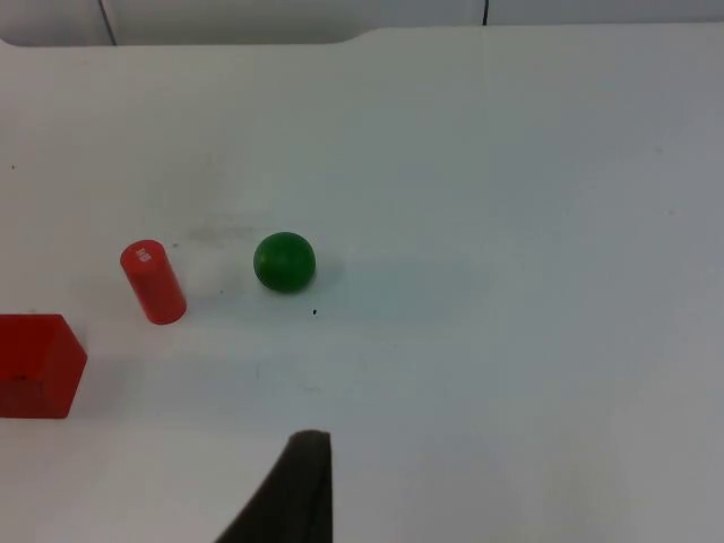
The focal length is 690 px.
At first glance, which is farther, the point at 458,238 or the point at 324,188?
the point at 324,188

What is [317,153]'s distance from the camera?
599 mm

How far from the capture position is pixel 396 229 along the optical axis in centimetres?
53.7

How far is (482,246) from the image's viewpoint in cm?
52.2

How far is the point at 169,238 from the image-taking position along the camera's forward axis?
0.540 metres

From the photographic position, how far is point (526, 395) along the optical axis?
438 millimetres

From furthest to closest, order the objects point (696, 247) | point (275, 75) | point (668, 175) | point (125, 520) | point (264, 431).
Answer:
point (275, 75)
point (668, 175)
point (696, 247)
point (264, 431)
point (125, 520)

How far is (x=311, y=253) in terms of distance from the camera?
1.600 ft

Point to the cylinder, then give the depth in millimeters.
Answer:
[153, 282], 450 millimeters

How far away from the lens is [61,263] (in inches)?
20.71

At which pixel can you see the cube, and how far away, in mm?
[34, 364], 409 mm

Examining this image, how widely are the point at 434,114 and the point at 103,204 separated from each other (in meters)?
0.298

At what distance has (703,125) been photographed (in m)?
0.603

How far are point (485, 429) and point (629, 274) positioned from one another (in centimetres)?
16.9

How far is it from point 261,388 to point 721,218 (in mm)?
368

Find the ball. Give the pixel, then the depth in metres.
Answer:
[284,260], 0.474 metres

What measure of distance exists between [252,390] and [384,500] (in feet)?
0.369

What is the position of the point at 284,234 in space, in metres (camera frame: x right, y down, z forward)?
(-0.054, -0.040, 0.488)

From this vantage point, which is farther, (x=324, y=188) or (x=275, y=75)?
(x=275, y=75)

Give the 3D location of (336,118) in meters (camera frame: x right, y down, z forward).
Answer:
(-0.022, -0.158, 0.630)
